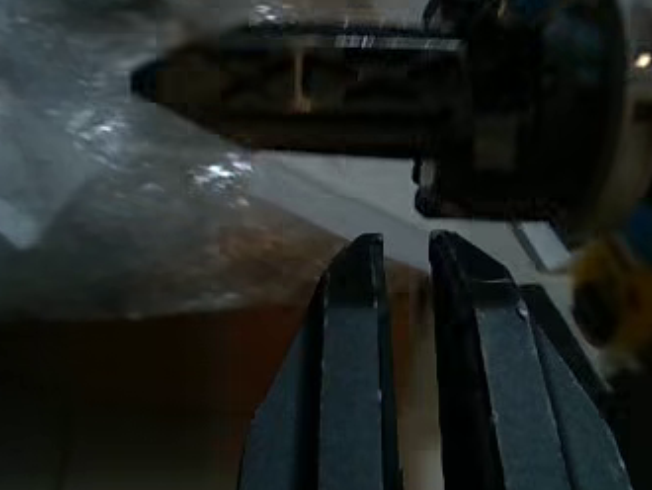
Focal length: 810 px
Which is closer: the point at (x=524, y=206), the point at (x=81, y=265)? Format: JSON Answer: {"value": "point at (x=524, y=206)"}
What depth would a depth sensor at the camera report for the point at (x=423, y=166), in inches? Format: JSON Answer: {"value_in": 7.8}
How much distance separates the camera from the point at (x=536, y=38), in inches? Format: JSON Answer: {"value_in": 7.1}
